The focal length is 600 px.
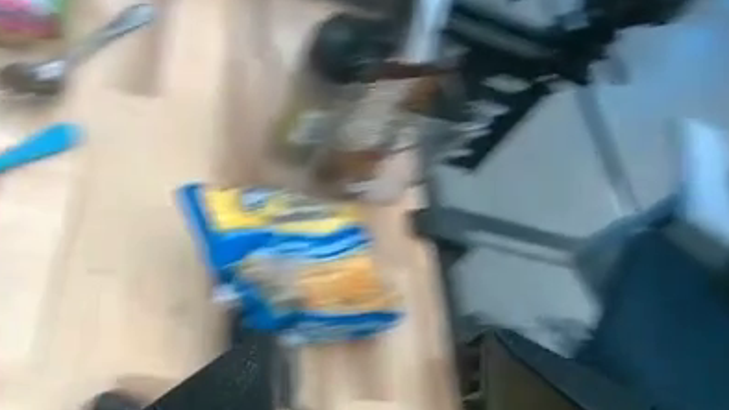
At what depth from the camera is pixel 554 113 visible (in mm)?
2553

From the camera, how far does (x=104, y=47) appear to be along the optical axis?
47.7 cm

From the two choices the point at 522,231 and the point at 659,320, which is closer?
the point at 659,320

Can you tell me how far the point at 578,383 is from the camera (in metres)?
0.08

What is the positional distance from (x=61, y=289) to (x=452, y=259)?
30.3 centimetres

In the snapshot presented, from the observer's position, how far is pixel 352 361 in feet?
1.33

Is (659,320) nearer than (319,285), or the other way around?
(319,285)

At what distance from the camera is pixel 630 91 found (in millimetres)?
3012

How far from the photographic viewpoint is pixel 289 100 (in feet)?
1.48

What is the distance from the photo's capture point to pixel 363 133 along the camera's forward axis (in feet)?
1.46

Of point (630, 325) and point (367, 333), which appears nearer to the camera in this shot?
point (367, 333)

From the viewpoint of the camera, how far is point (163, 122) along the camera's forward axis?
0.46 m

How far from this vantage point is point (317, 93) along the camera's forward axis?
42.0cm

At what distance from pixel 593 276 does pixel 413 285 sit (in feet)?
2.84

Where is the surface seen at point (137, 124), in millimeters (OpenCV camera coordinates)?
(-170, -60, 446)

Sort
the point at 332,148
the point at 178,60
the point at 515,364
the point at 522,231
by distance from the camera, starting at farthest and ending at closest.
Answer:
the point at 522,231 > the point at 178,60 > the point at 332,148 > the point at 515,364

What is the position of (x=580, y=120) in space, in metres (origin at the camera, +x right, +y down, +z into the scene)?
(0.907, -0.350, 2.613)

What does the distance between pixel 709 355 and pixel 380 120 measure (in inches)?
37.69

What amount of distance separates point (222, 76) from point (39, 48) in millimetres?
142

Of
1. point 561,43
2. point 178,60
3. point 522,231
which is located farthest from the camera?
point 522,231

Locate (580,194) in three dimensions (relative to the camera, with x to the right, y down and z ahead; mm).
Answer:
(796, -33, 2270)

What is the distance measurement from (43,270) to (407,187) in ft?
0.95

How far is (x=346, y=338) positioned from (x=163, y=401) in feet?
1.14
